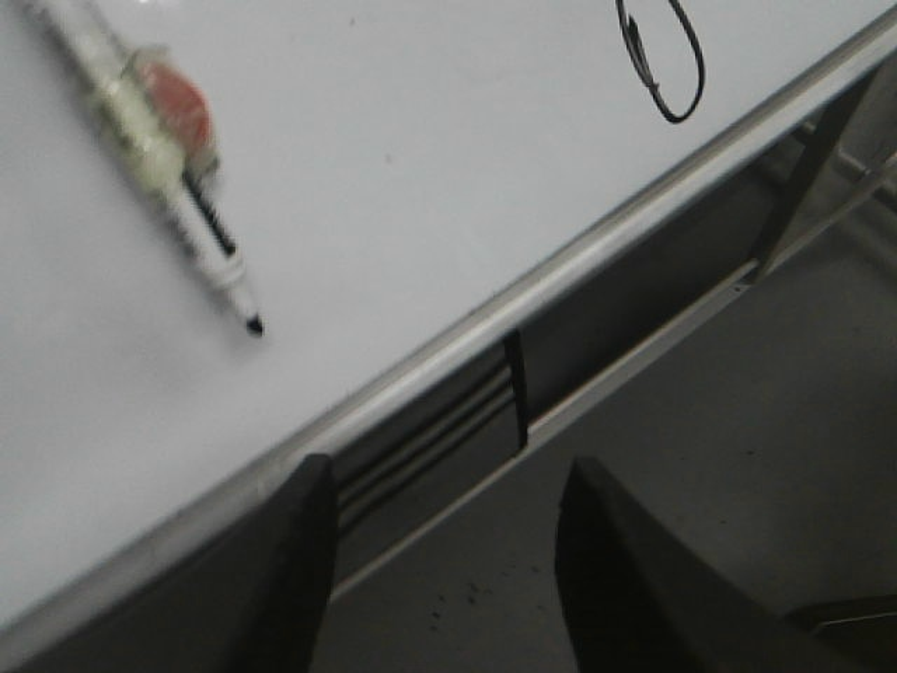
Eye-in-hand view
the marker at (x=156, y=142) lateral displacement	80 millimeters to the left
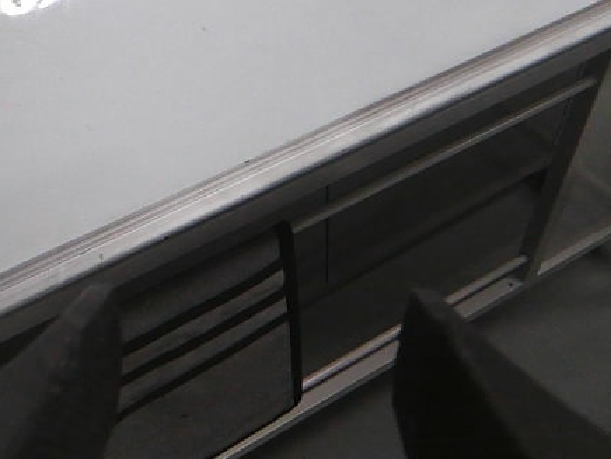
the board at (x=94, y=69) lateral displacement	77 millimeters to the left
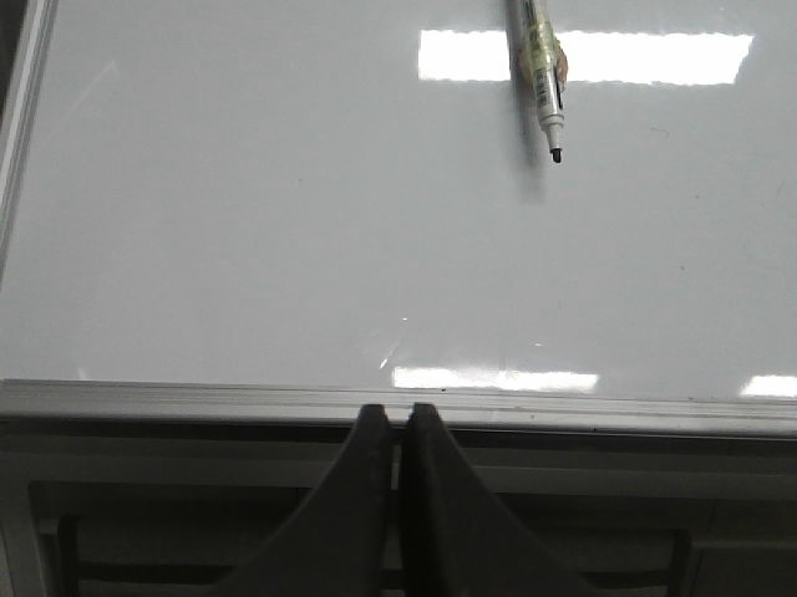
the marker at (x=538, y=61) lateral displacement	84 millimeters to the right
